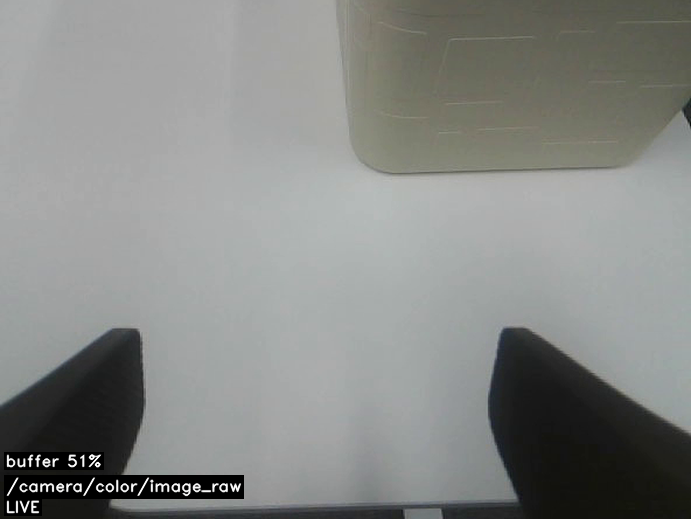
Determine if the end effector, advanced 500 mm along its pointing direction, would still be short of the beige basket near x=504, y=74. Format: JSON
{"result": false}
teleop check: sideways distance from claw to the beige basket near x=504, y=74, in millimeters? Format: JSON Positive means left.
{"left_mm": -109}
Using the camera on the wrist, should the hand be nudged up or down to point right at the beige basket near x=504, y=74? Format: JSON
{"result": "up"}
